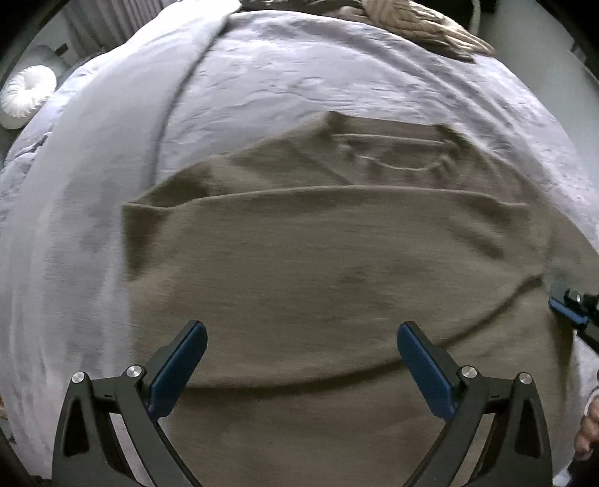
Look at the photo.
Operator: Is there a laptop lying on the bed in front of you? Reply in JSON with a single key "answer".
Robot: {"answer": "no"}
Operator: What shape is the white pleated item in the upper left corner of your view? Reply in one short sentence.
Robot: The white pleated item is round.
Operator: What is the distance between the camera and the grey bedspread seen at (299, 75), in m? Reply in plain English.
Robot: That's 0.22 meters.
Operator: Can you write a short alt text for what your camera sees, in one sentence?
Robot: A gripper is poised over a partly folded brown top on a grey bed.
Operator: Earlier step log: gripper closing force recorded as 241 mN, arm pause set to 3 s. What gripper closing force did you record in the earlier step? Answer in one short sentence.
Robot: The recorded gripper closing force was 241 mN.
